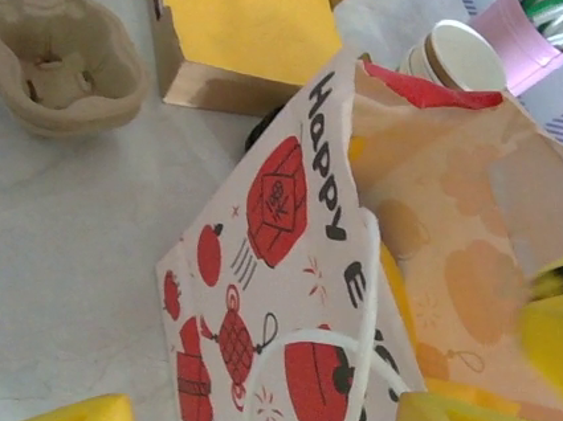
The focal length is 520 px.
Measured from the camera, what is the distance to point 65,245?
36.6 centimetres

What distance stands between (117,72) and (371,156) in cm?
21.2

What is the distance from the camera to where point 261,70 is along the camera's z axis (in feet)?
1.60

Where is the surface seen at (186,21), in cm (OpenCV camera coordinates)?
(-8.6, -17.0, 46.9)

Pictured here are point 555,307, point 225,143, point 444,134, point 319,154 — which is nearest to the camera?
point 555,307

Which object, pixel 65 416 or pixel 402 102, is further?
pixel 402 102

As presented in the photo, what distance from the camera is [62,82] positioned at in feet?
1.30

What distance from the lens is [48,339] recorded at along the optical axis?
33.4 cm

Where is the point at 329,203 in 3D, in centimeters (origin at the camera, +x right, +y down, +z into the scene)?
(1.6, -0.2, 18.3)

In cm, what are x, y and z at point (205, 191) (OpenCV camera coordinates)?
(-6.5, -1.6, 44.6)

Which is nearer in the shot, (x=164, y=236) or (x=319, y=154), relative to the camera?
(x=319, y=154)

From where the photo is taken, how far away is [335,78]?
7.49 inches

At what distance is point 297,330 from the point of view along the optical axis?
0.22 meters

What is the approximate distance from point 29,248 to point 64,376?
92 millimetres

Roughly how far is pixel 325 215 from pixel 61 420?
0.13m

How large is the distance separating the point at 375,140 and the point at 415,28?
0.52 metres

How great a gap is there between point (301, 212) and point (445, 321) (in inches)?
5.62

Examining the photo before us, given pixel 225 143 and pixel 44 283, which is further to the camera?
pixel 225 143

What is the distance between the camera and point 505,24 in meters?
0.56

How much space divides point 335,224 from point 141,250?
0.25m

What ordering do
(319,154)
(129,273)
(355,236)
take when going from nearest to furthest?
(355,236) → (319,154) → (129,273)

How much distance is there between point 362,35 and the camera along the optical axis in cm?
66.0

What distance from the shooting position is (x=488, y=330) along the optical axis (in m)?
0.29
